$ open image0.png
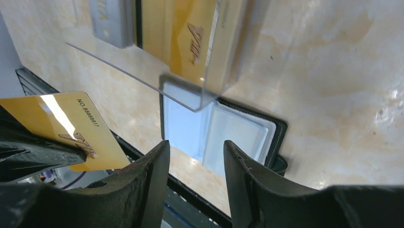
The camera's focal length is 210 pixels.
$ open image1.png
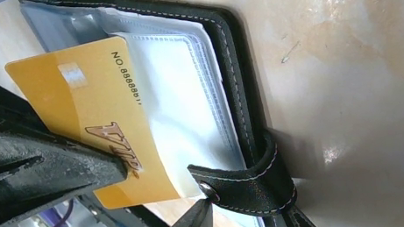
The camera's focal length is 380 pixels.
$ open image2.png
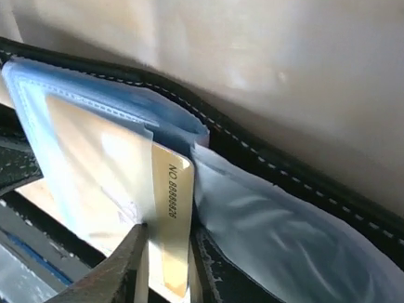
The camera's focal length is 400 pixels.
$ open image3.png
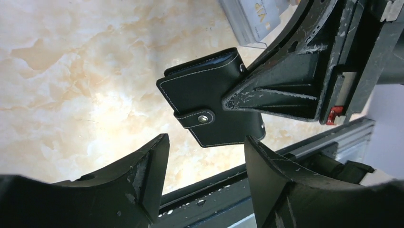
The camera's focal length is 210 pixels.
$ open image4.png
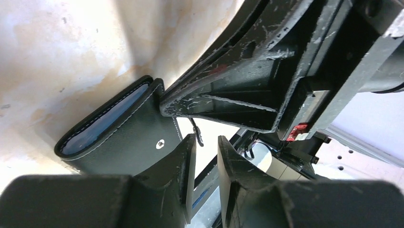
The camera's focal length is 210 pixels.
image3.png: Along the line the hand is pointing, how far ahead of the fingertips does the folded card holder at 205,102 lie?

5.1cm

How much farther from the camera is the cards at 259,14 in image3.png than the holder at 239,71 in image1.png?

18.6cm

